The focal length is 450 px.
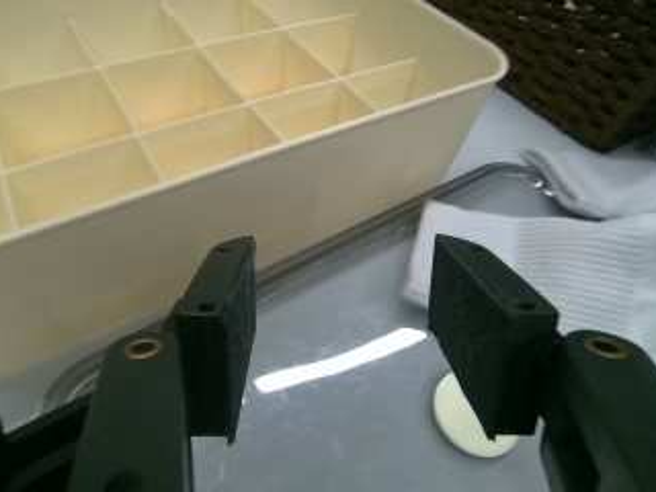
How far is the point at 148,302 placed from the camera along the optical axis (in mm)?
187

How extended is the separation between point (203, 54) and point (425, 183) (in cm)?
14.5

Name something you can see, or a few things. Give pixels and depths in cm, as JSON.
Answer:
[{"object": "sock", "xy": [601, 277], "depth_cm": 20.3}]

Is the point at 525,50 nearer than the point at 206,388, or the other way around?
the point at 206,388

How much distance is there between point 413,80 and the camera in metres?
0.280

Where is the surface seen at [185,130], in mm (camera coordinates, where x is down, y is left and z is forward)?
(-56, 69, 210)

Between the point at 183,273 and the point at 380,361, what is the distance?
0.308 ft

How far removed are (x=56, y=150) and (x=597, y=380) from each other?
0.271 meters

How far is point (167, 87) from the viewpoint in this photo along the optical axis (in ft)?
0.837

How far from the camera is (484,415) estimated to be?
0.082 m

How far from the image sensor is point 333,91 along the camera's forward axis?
0.813 ft

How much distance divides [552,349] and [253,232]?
13.9 cm

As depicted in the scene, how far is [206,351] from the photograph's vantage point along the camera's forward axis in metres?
0.073

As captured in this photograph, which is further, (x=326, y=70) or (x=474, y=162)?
(x=474, y=162)

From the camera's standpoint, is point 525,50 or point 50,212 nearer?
point 50,212

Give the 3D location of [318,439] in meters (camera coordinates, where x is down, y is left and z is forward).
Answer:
(0.076, 0.004, 0.174)

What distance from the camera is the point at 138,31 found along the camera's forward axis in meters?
0.284

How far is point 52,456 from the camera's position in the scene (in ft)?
0.201
